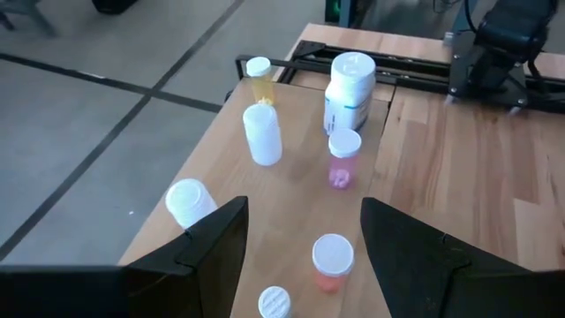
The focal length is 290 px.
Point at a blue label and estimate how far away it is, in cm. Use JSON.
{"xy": [345, 117], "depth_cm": 28.1}
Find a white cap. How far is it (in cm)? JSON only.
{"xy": [333, 263], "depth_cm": 18.0}
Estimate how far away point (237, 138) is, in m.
0.33
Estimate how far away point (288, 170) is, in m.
0.29
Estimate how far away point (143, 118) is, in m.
1.80
